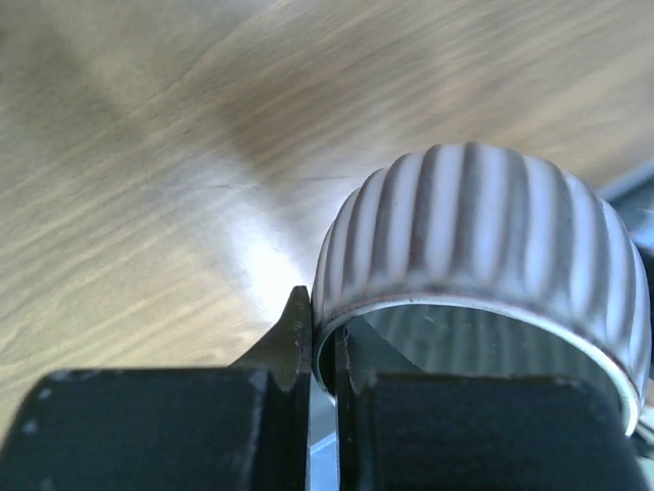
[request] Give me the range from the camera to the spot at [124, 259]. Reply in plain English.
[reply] In this image, the depth of the spot at [124, 259] is roughly 18.4 centimeters.
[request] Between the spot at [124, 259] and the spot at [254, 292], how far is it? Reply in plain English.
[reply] In the real scene, the spot at [254, 292] and the spot at [124, 259] are separated by 7.3 centimeters, point to point.
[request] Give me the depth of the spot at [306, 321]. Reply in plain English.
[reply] The range from the camera to the spot at [306, 321] is 10.7 centimeters.
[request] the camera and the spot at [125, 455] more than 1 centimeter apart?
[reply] Yes
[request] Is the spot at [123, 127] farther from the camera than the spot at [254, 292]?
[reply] No
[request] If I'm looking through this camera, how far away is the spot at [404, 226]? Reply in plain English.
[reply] The depth of the spot at [404, 226] is 9.7 centimeters.
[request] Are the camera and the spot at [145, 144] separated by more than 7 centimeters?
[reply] Yes
